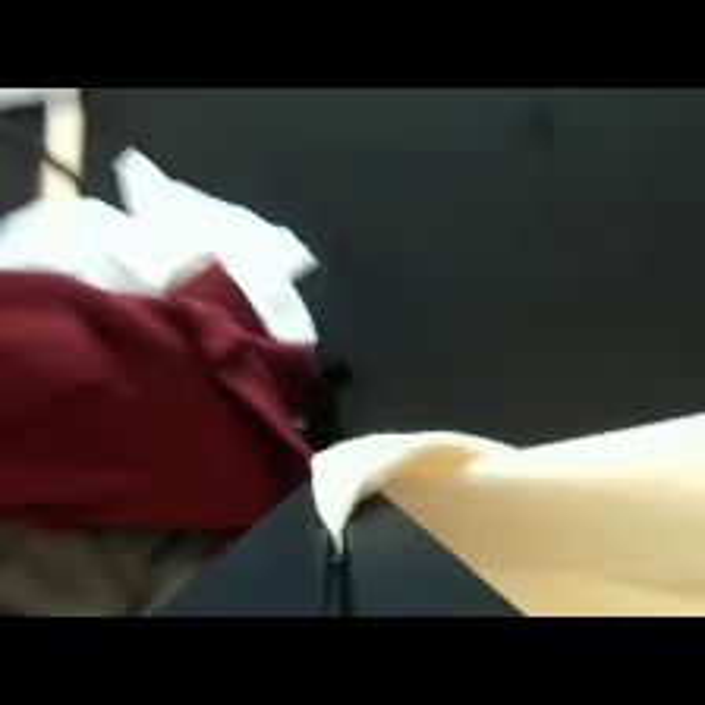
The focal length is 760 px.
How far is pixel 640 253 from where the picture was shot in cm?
45.1

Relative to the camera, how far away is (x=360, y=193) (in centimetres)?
54.0

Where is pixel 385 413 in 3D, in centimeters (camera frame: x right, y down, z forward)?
(3.7, 3.2, 48.8)

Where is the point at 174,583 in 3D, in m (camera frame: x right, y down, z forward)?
(-0.091, 0.130, 0.448)

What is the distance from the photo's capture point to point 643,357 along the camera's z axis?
43.4 centimetres

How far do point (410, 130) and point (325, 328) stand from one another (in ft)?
0.510

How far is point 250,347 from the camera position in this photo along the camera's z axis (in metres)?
0.423

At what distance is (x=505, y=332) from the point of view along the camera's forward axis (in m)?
0.471

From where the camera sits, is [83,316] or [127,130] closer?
[83,316]

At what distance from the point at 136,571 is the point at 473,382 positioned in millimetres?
234

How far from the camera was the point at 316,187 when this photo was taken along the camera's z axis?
55.5 centimetres

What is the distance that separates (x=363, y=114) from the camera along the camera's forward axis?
0.557 metres

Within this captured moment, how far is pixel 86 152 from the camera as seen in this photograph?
654 mm

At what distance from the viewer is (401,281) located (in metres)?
0.508

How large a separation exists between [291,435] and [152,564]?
0.120m

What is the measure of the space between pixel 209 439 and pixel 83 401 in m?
0.075

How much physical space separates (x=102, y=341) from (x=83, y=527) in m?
0.112

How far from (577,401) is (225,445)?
0.206 meters

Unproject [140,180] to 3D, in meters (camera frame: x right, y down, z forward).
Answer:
(-0.144, -0.141, 0.578)

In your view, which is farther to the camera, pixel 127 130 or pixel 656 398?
pixel 127 130
